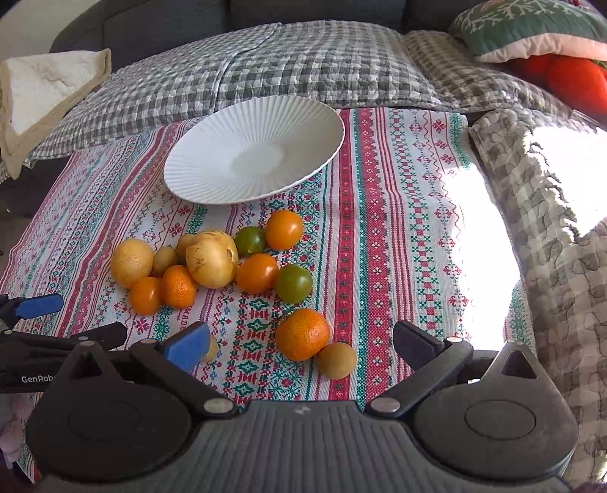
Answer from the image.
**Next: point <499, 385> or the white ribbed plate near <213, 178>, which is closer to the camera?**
point <499, 385>

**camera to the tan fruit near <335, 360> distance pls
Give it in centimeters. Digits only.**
17.6

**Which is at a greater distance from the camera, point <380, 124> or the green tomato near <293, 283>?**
point <380, 124>

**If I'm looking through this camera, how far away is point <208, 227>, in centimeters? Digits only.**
28.4

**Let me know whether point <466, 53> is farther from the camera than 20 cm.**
Yes

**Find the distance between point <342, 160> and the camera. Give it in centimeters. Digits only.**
30.6

